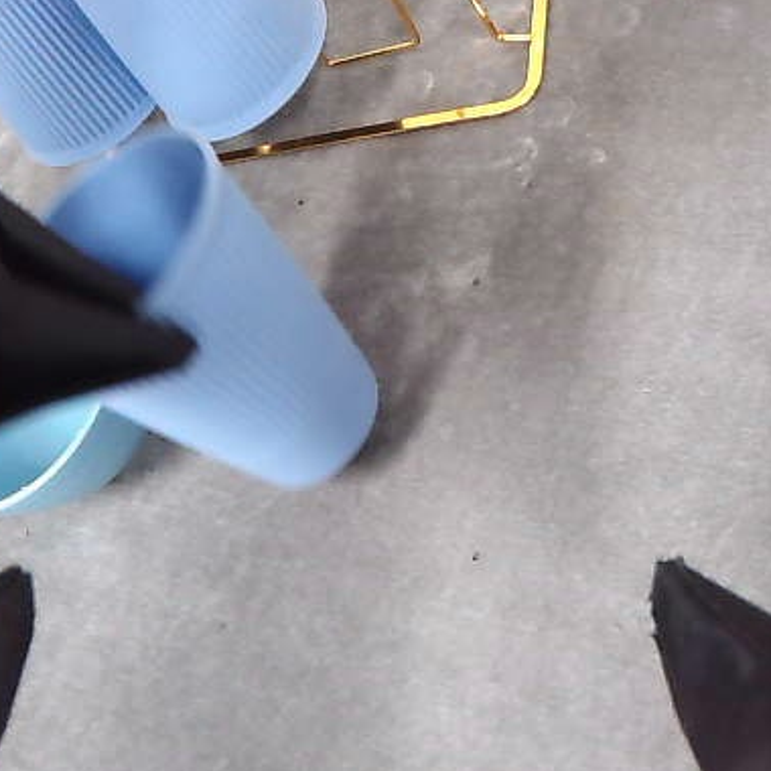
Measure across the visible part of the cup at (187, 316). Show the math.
True size ≈ 12.9 cm
Edge pixels: (83, 177), (313, 482)
Apparent size = √((313 − 83)² + (482 − 177)²) = 382 px
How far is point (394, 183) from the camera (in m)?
0.378
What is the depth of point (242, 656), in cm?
33.3
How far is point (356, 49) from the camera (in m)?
0.416
